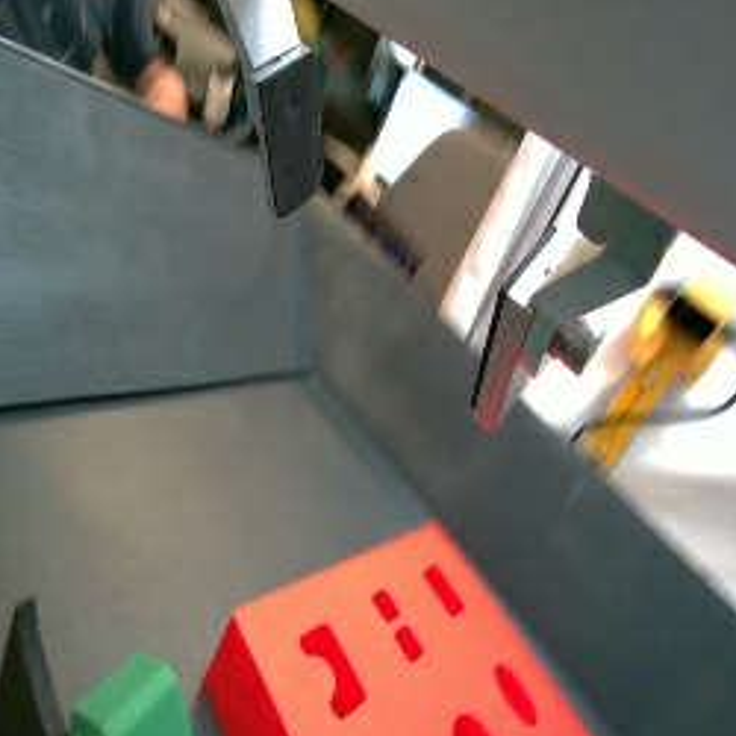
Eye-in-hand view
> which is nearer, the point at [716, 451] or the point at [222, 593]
point at [222, 593]
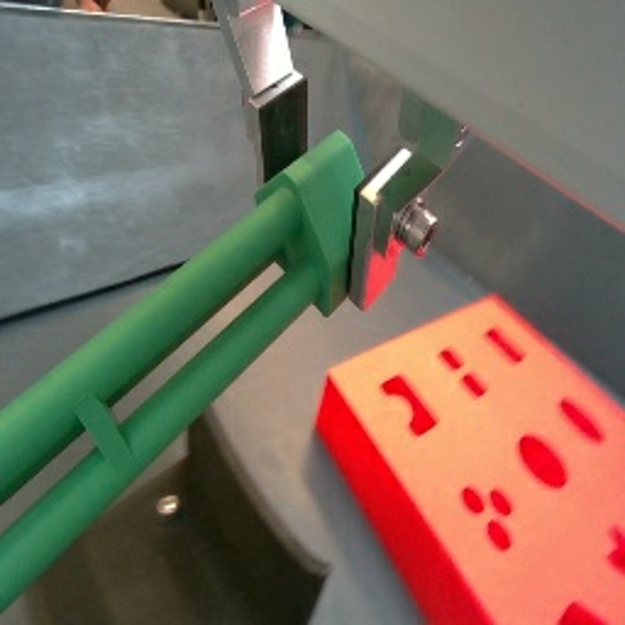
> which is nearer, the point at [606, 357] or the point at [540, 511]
point at [540, 511]
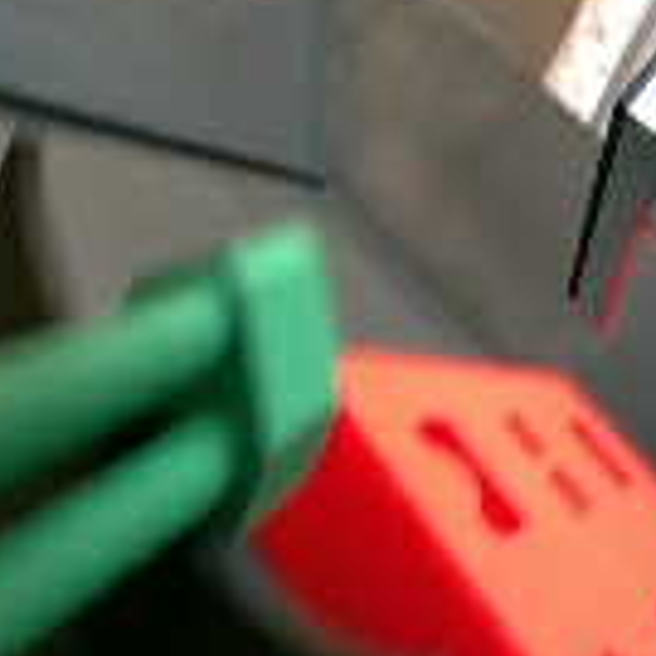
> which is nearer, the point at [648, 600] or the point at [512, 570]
point at [512, 570]
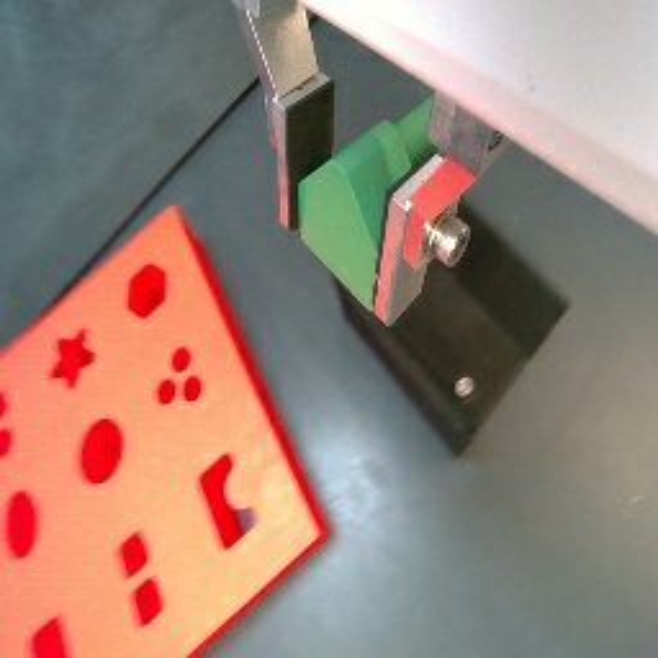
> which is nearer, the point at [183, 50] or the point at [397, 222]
point at [397, 222]
